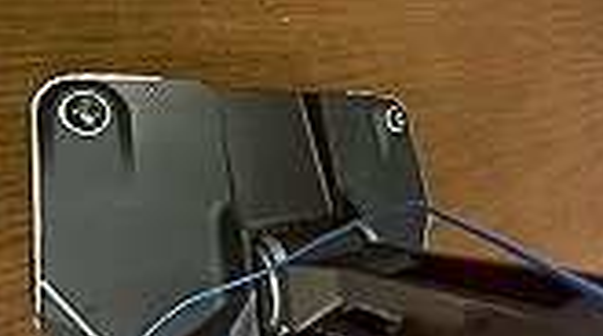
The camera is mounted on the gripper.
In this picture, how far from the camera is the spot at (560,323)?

0.185 meters.

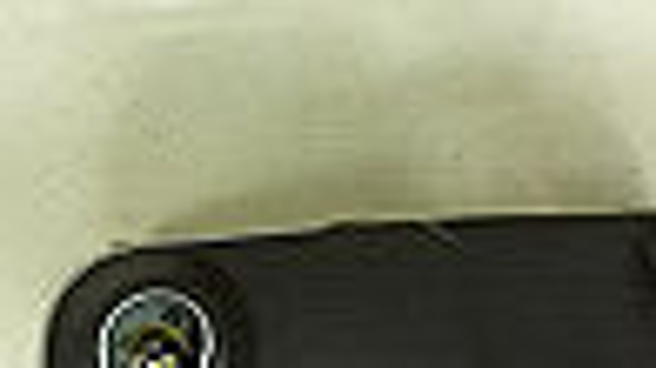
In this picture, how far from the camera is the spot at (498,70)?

0.741 meters.

